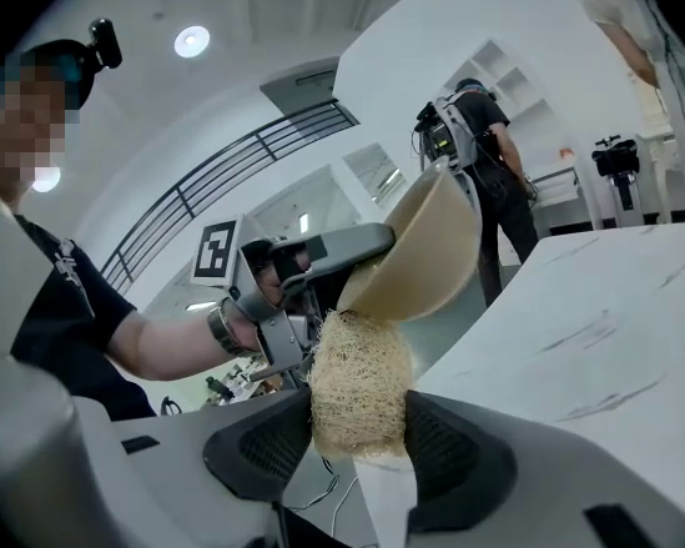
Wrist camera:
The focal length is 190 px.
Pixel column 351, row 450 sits 6.4 cm from the camera.
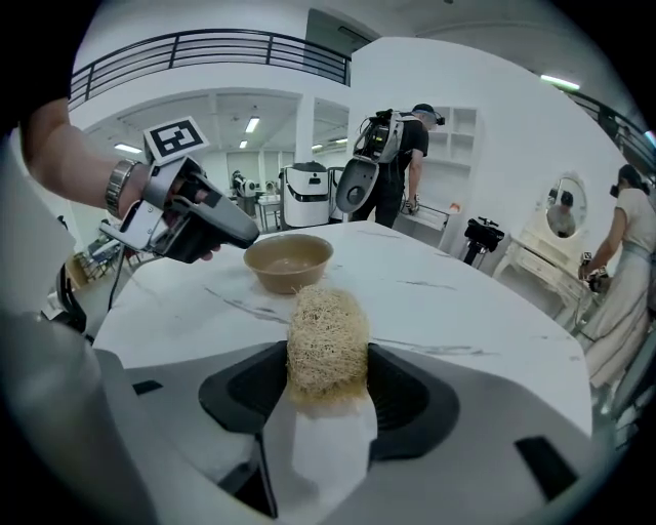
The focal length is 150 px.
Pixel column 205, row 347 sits 12.1 cm from the camera.
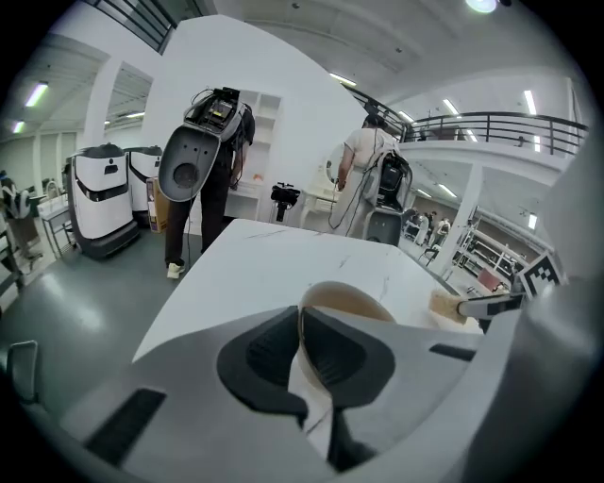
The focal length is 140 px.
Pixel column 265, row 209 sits 209.4 cm from the camera.
